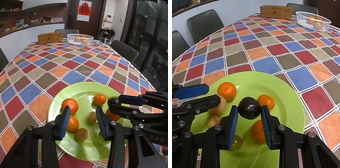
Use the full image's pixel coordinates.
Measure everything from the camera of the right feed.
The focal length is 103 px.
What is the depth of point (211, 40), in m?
0.496
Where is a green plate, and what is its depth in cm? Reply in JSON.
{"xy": [281, 85], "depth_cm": 21.2}
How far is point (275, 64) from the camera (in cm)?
28.8
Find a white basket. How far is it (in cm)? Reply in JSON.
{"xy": [302, 17], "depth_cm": 47.4}
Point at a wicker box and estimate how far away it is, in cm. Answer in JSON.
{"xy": [276, 12], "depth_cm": 64.1}
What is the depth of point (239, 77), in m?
0.244
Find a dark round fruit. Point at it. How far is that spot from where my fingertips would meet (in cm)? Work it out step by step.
Where the fingertips would meet: pixel (250, 108), depth ≈ 12.9 cm
Dark round fruit: pixel (249, 110), depth ≈ 11.4 cm
Ahead = object depth − fingertip depth = 11.4 − 12.9 = -1.5 cm
Right of the fingertips ≈ 0.0 cm
Down from the fingertips ≈ -0.2 cm
Total distance = √(ahead² + right² + down²) = √((-1.5)² + 0.0² + (-0.2)²) = 1.5 cm
